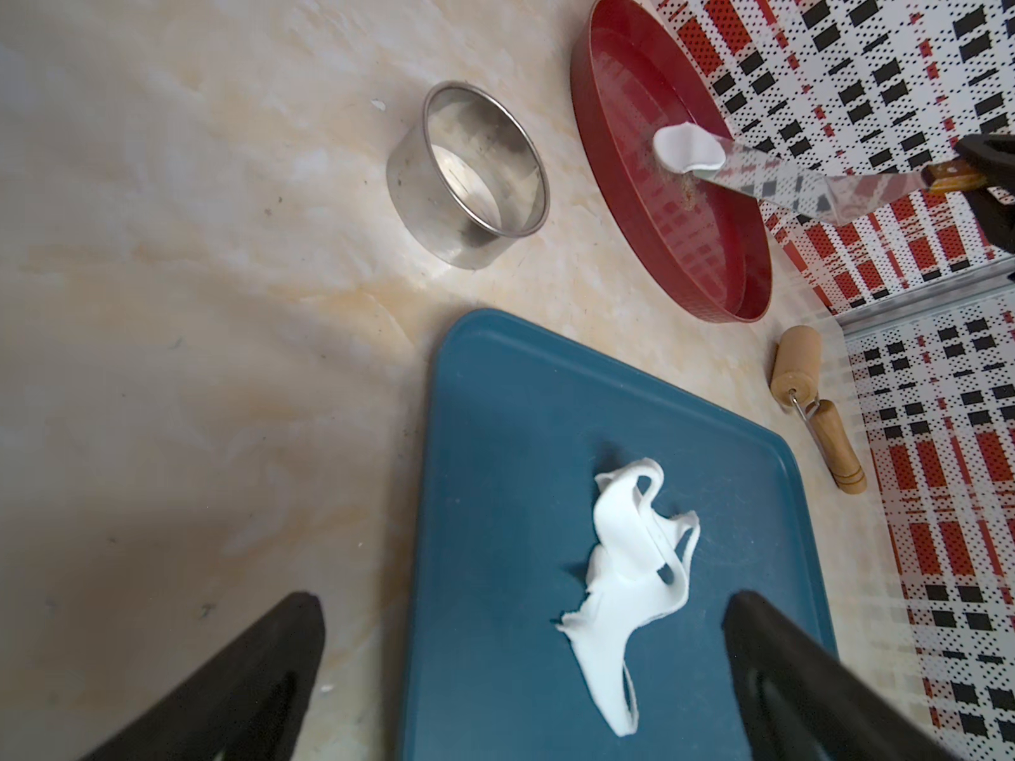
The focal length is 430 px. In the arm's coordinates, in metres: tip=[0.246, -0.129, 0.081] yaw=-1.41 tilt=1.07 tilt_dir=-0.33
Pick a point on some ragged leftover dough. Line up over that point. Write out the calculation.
Ragged leftover dough: pixel (627, 574)
Where the gripper would land: (383, 604)
Offset right in the picture ≈ 0.119 m
Offset up in the picture ≈ 0.009 m
Picture right, in the arm's axes = (cos(yaw), sin(yaw)) = (cos(-1.41), sin(-1.41)) = (0.160, -0.987)
Picture up, in the arm's axes = (-sin(yaw), cos(yaw)) = (0.987, 0.160)
Move = offset right * picture right + offset up * picture up = 0.119 * (0.160, -0.987) + 0.009 * (0.987, 0.160) = (0.028, -0.116) m
Goal = tip + move = (0.246, -0.129) + (0.028, -0.116) = (0.274, -0.245) m
Length of the move = sqrt(0.028^2 + (-0.116)^2) = 0.119 m
Lined up before moving (within 0.02 m)? 0.119 >= 0.02, so no
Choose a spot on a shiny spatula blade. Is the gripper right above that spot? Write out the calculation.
Shiny spatula blade: pixel (786, 188)
Where the gripper would land: (383, 604)
Offset right in the picture ≈ 0.295 m
Offset up in the picture ≈ 0.304 m
Picture right, in the arm's axes = (cos(yaw), sin(yaw)) = (cos(-1.41), sin(-1.41)) = (0.160, -0.987)
Picture up, in the arm's axes = (-sin(yaw), cos(yaw)) = (0.987, 0.160)
Move = offset right * picture right + offset up * picture up = 0.295 * (0.160, -0.987) + 0.304 * (0.987, 0.160) = (0.347, -0.243) m
Goal = tip + move = (0.246, -0.129) + (0.347, -0.243) = (0.593, -0.372) m
Length of the move = sqrt(0.347^2 + (-0.243)^2) = 0.424 m
Lined up (within 0.02 m)? 0.424 >= 0.02, so no
